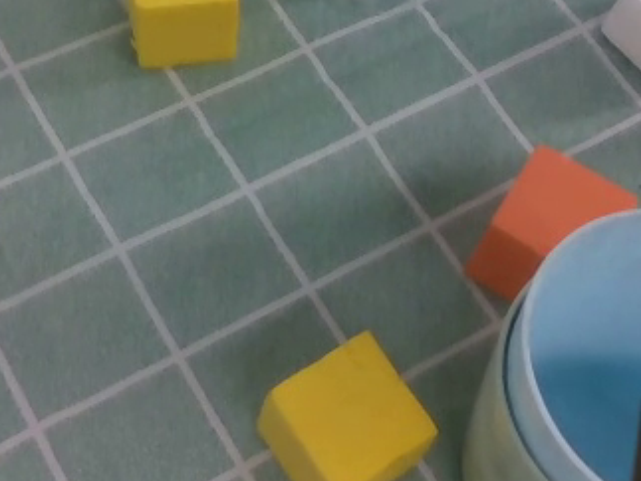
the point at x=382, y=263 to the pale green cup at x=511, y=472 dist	12 cm
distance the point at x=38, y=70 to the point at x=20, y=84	1 cm
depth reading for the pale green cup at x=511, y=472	32 cm
